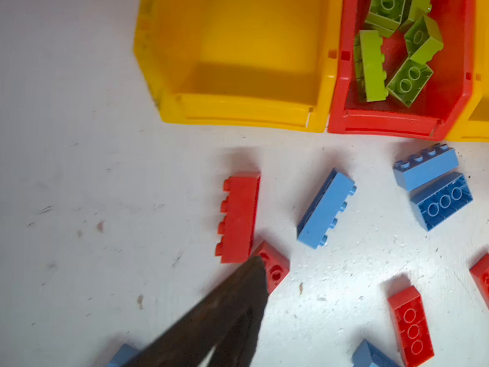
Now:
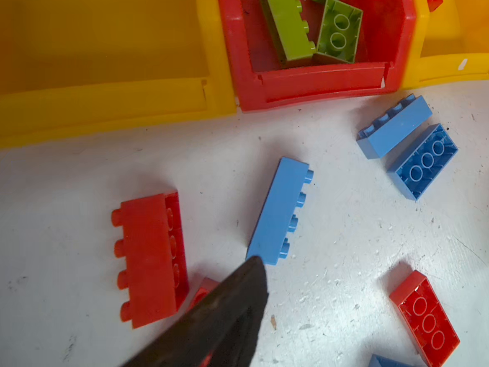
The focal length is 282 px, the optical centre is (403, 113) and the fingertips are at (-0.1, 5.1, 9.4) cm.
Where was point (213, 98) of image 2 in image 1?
[312, 121]
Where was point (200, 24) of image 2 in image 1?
[321, 75]
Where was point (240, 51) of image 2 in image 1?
[341, 98]
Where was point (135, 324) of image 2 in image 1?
[222, 260]
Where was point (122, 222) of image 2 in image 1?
[229, 189]
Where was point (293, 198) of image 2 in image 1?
[338, 204]
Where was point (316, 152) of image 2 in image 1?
[360, 169]
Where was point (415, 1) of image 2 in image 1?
[473, 82]
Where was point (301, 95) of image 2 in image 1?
[370, 129]
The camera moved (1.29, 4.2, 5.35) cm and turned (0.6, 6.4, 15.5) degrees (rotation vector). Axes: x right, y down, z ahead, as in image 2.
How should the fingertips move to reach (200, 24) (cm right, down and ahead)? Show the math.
In image 1: (321, 75)
Lens distortion: small
Corrected for the turn = (321, 75) rotated by (-0.6, -6.4, -15.5) degrees = (279, 105)
Disparity in y = 105 - 24 = 81 px
Pixels from centre = 105 - 113 = -8 px
Depth = (focal length · move down - pixels from centre · move ahead) / disparity = (282 · 4.2 - (-8) · 5.35) / 81 = (1184.4 - (-42.8)) / 81 = 1227.2 / 81 = 15.2 cm
Right of the camera ≈ -11.0 cm
Down from the camera ≈ -4.5 cm
From the fingertips = (right, down, depth) - fingertips = (-11.0, -4.5, 15.2) - (-0.1, 5.1, 9.4) = (-10.9, -9.6, 5.8) cm
If I closed now, would that point be between the fingertips? no
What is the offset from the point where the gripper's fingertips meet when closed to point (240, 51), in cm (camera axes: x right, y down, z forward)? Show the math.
In image 1: (341, 98)
Lens distortion: small
Corrected for the turn = (341, 98) rotated by (-0.6, -6.4, -15.5) degrees = (306, 122)
Disparity in y = 122 - 51 = 71 px
Pixels from centre = 122 - 113 = 9 px
Depth = (focal length · move down - pixels from centre · move ahead) / disparity = (282 · 4.2 - 9 · 5.35) / 71 = (1184.4 - 48.15) / 71 = 1136.25 / 71 = 16.0 cm
Right of the camera ≈ -9.3 cm
Down from the camera ≈ -3.3 cm
From the fingertips = (right, down, depth) - fingertips = (-9.3, -3.3, 16.0) - (-0.1, 5.1, 9.4) = (-9.2, -8.4, 6.6) cm
If I closed now, would that point be between the fingertips? no
